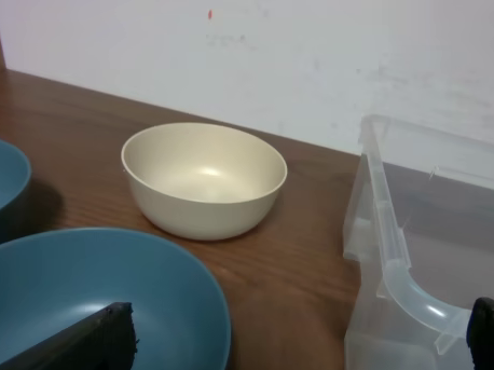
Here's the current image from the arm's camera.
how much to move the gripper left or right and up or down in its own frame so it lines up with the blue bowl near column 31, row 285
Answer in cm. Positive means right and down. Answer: [-18.2, 9.0]
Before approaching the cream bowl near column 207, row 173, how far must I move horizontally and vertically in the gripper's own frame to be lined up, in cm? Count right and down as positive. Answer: [-10.9, 9.6]
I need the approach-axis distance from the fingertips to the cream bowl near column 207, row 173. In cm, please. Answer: 33.5
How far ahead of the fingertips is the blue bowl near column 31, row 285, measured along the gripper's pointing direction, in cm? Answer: 11.8
